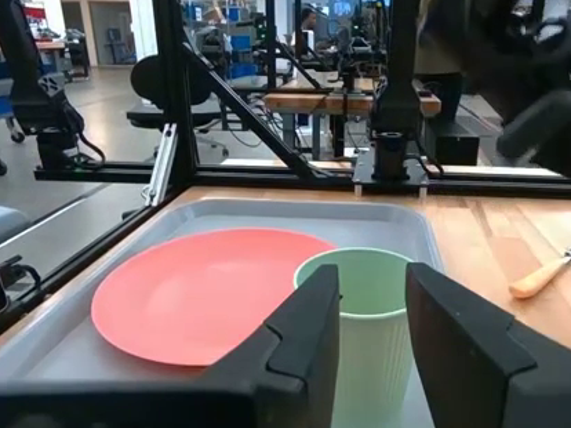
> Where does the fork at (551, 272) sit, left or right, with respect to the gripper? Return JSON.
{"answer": "right"}
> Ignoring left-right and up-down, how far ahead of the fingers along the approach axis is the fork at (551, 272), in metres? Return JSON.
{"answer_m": 0.339}
